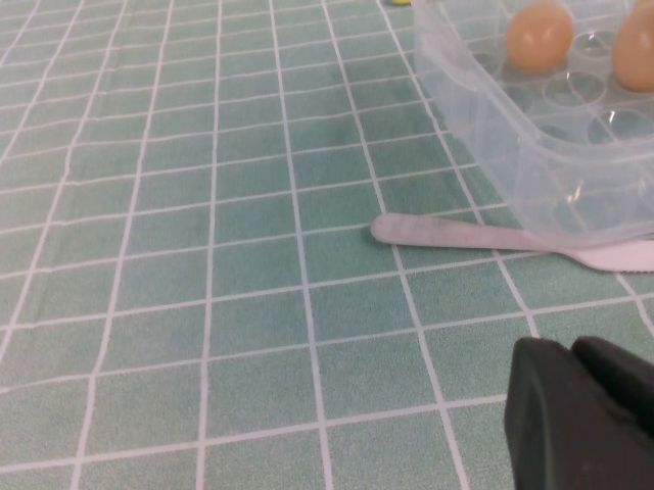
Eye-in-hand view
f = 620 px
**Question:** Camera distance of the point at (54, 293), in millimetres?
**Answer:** 331 mm or so.

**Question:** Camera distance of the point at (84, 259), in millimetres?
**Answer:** 349 mm, roughly.

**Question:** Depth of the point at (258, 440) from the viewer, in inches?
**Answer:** Depth: 9.8 in.

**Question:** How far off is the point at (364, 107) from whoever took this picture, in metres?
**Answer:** Its depth is about 0.437 m.

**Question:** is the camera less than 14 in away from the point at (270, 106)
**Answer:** no

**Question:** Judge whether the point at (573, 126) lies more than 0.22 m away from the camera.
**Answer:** yes

